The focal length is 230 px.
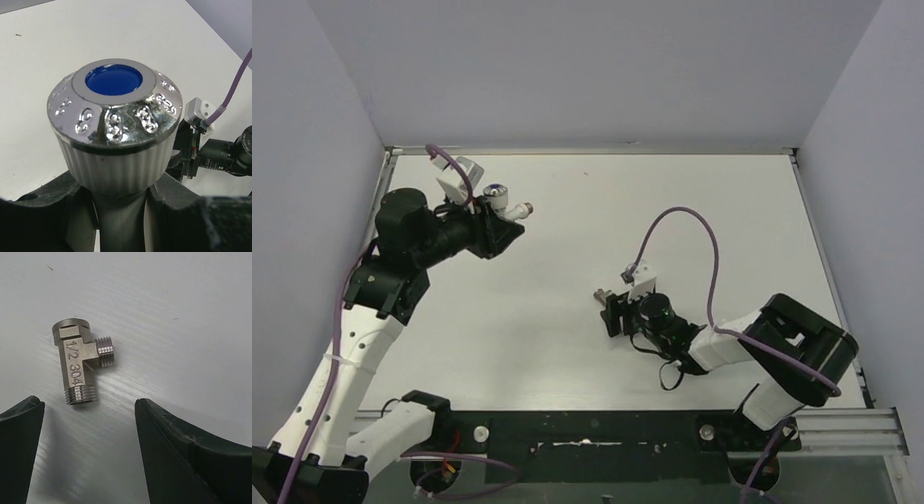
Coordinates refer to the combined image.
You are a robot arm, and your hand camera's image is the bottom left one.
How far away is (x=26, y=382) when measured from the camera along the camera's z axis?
16.1cm

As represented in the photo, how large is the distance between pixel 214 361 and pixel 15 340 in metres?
0.143

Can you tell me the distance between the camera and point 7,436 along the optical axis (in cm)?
8.5

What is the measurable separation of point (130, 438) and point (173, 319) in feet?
0.285

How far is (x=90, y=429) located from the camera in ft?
0.501

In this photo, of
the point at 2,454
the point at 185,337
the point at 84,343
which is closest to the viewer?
the point at 2,454

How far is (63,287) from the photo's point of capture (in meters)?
0.178

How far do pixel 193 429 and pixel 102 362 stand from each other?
0.072 meters

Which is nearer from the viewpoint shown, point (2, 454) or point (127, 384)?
point (2, 454)

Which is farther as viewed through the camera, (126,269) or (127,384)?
(126,269)

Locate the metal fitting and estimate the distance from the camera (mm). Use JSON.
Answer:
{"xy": [80, 368], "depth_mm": 143}

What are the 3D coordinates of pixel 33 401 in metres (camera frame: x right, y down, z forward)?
(-0.055, 0.014, 0.132)

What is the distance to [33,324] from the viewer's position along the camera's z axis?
17.1 cm

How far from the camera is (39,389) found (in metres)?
0.159

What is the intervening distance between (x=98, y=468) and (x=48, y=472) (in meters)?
0.033

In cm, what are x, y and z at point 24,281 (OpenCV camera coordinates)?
(-8.4, -8.0, 18.1)

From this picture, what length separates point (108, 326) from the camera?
0.169 m

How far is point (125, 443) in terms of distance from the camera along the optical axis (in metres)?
0.150
